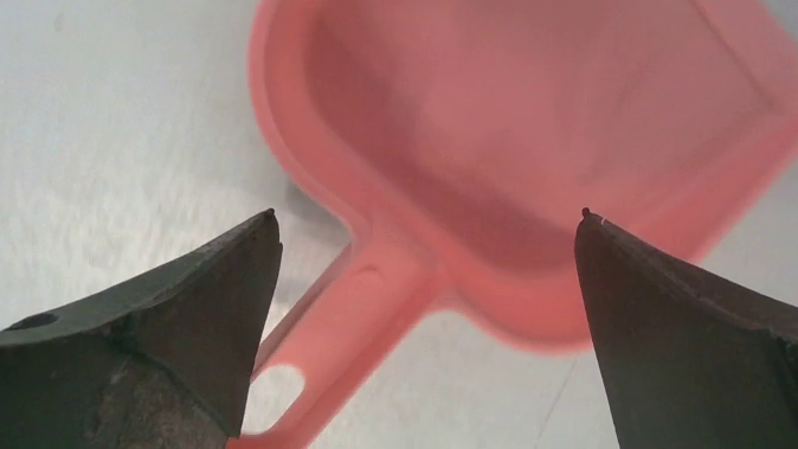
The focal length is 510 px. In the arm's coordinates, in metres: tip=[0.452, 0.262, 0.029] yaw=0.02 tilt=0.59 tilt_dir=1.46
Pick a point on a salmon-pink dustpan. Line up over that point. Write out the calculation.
Salmon-pink dustpan: at (527, 63)
Spot straight below the gripper: (424, 210)
Error right in the picture ~ 0.030 m
Error up in the picture ~ 0.044 m
Picture right, in the arm's axes = (cos(yaw), sin(yaw)) = (cos(0.02), sin(0.02)) = (1.000, 0.020)
Picture up, in the arm's axes = (-sin(yaw), cos(yaw)) = (-0.020, 1.000)
Move = error right * picture right + error up * picture up = 0.030 * (1.000, 0.020) + 0.044 * (-0.020, 1.000) = (0.029, 0.045) m
Target = tip + move = (0.452, 0.262) + (0.029, 0.045) = (0.481, 0.307) m
Distance to move = sqrt(0.029**2 + 0.045**2) = 0.054 m
Lined up before moving (within 0.02 m)? 0.054 >= 0.02, so no
